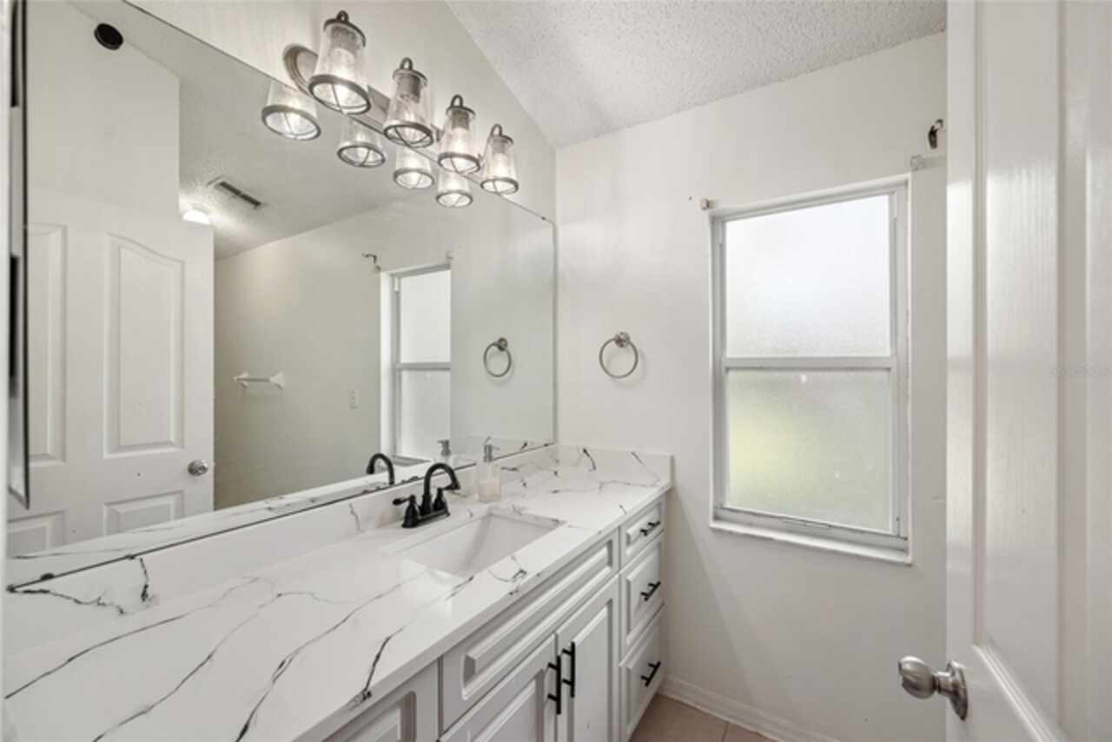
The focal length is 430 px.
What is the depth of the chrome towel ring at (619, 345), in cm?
185.8
